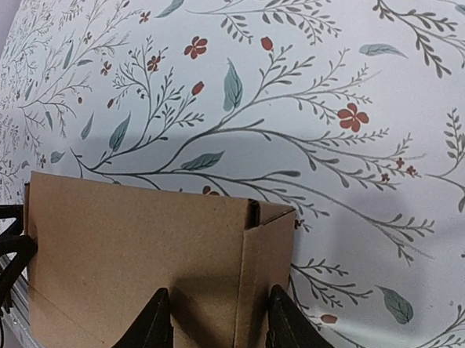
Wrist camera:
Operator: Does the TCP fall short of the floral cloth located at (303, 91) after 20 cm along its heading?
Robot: No.
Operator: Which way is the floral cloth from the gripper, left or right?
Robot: Right.
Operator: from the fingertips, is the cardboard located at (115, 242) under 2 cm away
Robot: No.
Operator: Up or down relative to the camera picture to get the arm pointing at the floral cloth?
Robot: Up.
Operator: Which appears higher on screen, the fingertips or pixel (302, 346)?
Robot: The fingertips.
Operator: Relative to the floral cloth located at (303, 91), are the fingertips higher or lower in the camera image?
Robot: Lower.
